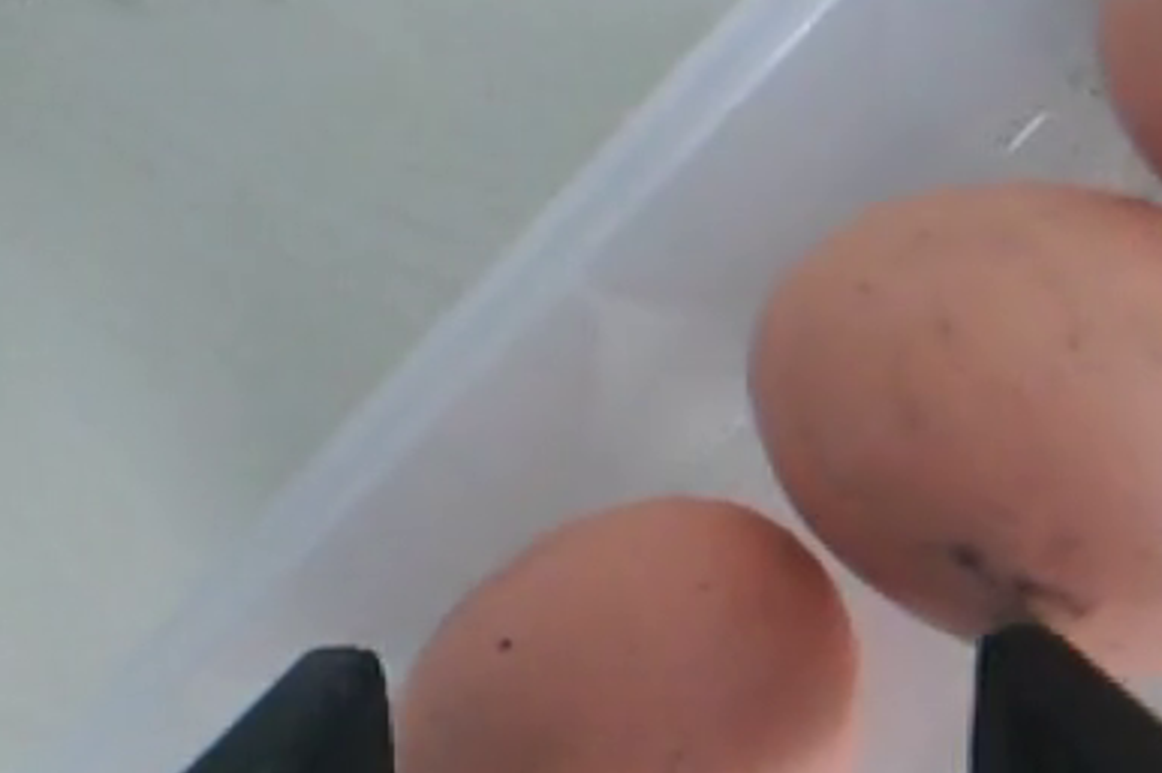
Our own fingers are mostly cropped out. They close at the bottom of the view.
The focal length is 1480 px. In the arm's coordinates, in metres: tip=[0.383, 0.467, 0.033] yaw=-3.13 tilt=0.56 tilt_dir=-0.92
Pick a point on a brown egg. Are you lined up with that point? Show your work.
Brown egg: pixel (627, 732)
Where the gripper would land: (714, 733)
Offset right in the picture ≈ -0.008 m
Offset up in the picture ≈ 0.000 m
Picture right, in the arm's axes = (cos(yaw), sin(yaw)) = (cos(-3.13), sin(-3.13)) = (-1.000, -0.012)
Picture up, in the arm's axes = (-sin(yaw), cos(yaw)) = (0.012, -1.000)
Move = offset right * picture right + offset up * picture up = -0.008 * (-1.000, -0.012) + 0.000 * (0.012, -1.000) = (0.008, 0.000) m
Target = tip + move = (0.383, 0.467) + (0.008, 0.000) = (0.391, 0.467) m
Distance to move = sqrt(0.008^2 + 0.000^2) = 0.008 m
Lined up (within 0.02 m)? 0.008 < 0.02, so yes
